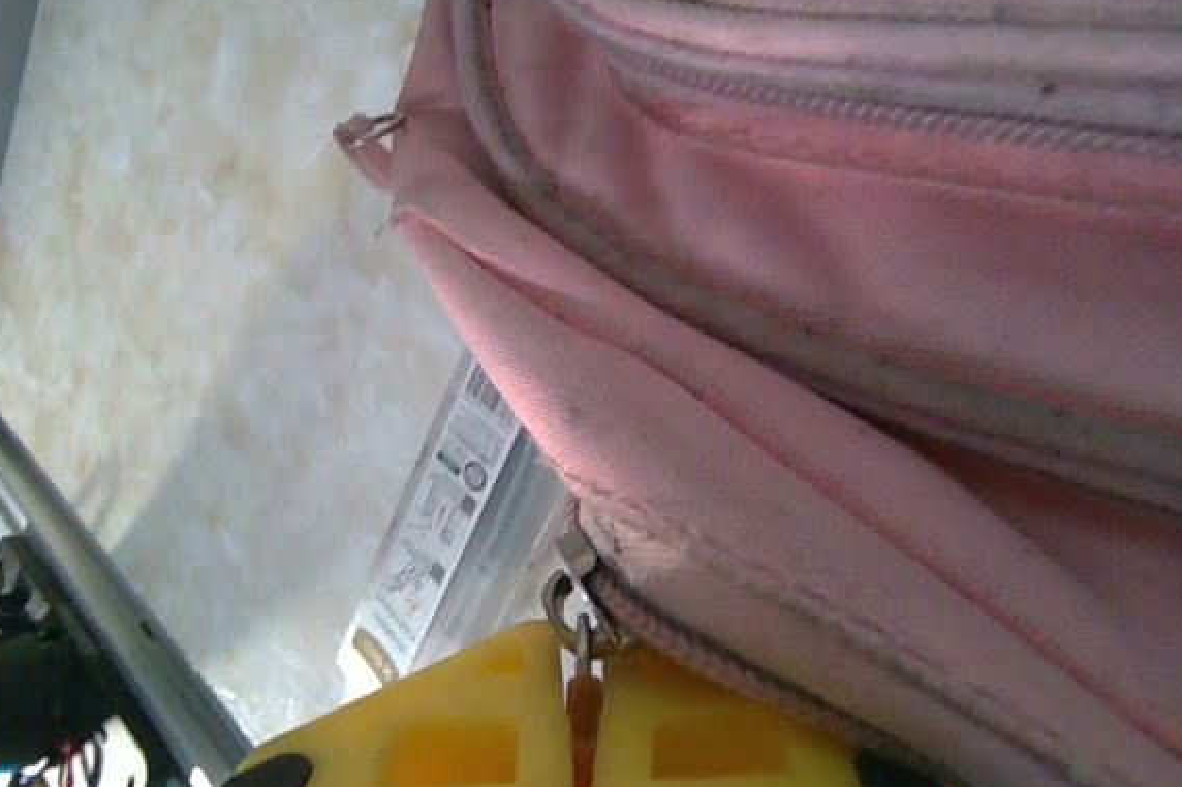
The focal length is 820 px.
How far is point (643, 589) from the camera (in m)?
0.075
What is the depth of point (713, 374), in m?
0.084
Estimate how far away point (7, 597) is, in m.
0.426
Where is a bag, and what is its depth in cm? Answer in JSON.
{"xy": [804, 170], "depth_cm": 9.3}
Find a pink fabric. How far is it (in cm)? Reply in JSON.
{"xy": [608, 228], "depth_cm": 10.7}
